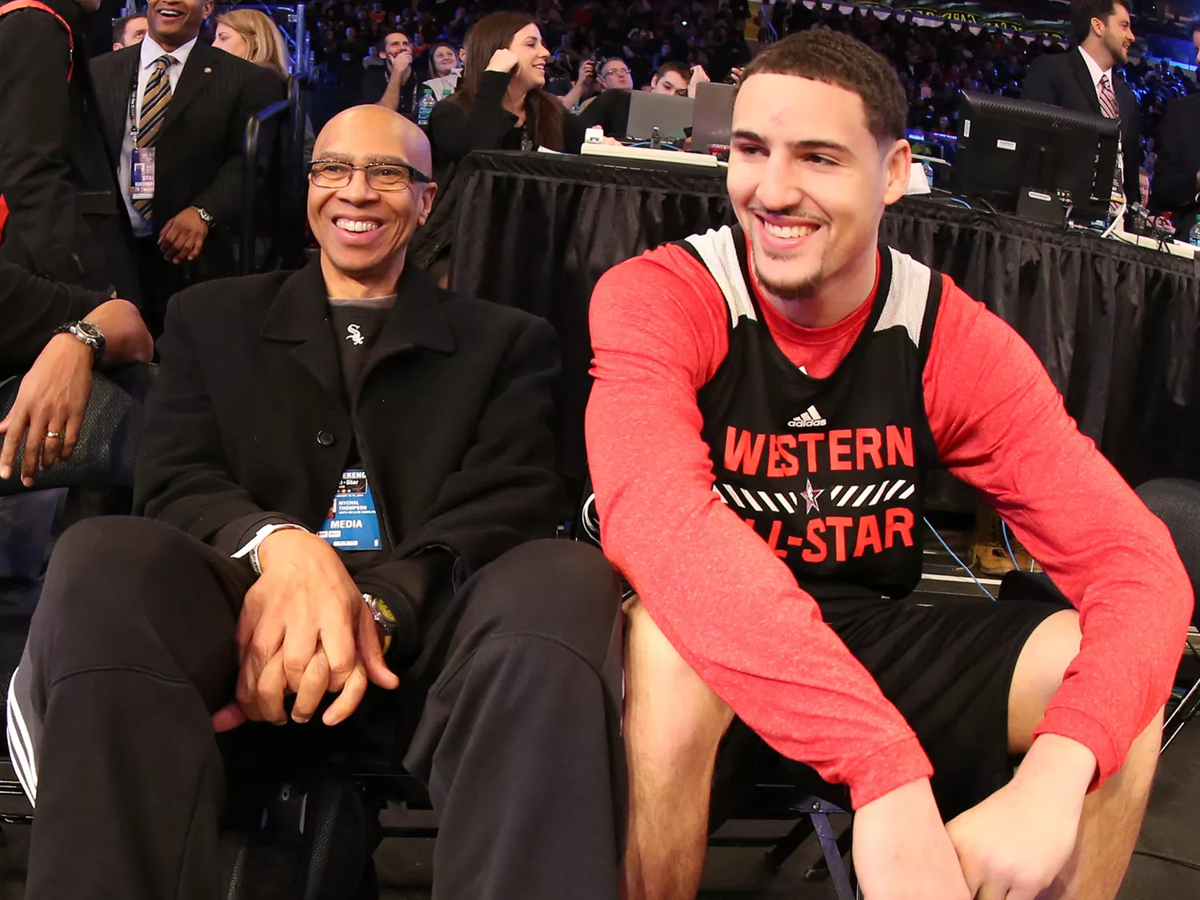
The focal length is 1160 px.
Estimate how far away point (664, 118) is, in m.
3.971
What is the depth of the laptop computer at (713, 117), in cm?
353.1
